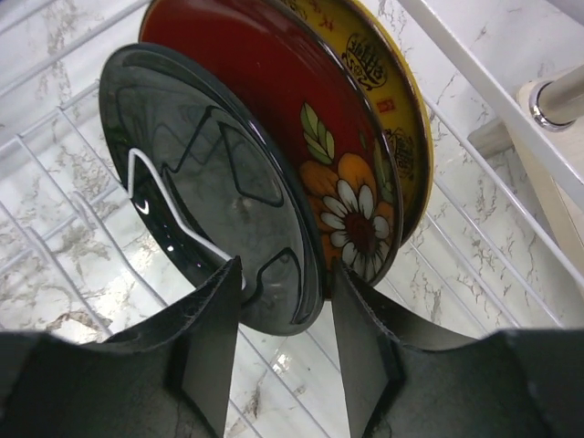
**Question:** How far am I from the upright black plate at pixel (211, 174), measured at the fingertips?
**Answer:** roughly 51 mm

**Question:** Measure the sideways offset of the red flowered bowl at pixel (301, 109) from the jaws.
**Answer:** 6 mm to the right.

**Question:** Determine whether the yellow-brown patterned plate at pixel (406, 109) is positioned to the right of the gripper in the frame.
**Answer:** Yes

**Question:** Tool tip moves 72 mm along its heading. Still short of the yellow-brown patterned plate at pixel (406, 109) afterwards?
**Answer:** No

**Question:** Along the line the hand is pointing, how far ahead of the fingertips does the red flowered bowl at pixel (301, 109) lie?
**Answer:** Around 36 mm forward.

